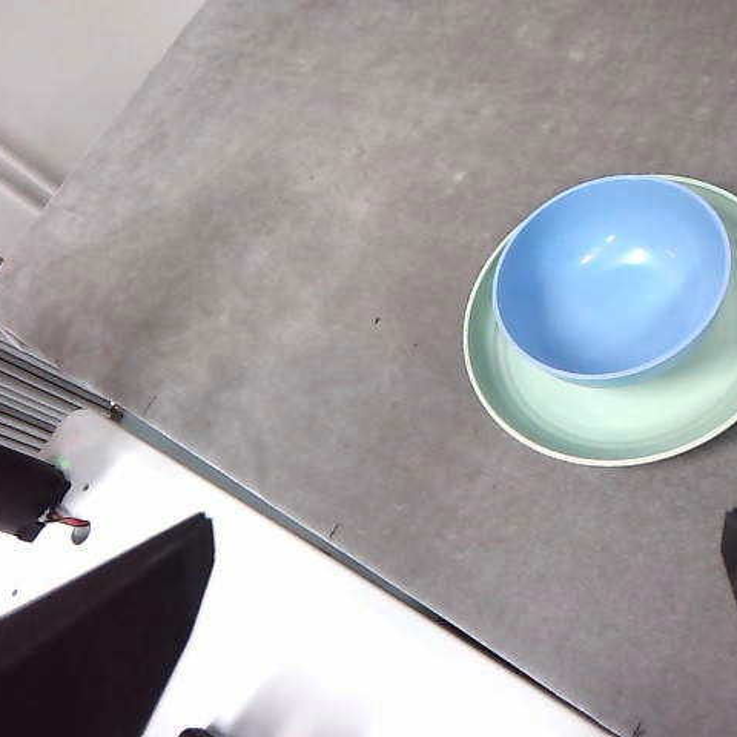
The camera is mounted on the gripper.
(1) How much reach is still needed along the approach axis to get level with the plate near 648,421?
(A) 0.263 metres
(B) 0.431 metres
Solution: (A) 0.263 metres
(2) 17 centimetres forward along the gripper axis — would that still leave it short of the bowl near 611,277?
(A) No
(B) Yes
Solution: (B) Yes
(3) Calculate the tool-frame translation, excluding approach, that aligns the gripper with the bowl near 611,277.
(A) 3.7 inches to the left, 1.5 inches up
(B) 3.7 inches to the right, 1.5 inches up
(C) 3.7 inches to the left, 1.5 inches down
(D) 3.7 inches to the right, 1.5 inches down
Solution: (D) 3.7 inches to the right, 1.5 inches down
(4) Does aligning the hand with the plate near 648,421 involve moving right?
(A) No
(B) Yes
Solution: (B) Yes
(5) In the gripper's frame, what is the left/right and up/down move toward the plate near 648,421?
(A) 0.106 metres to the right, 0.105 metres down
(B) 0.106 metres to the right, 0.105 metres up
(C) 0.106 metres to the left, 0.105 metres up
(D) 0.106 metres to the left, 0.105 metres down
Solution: (A) 0.106 metres to the right, 0.105 metres down
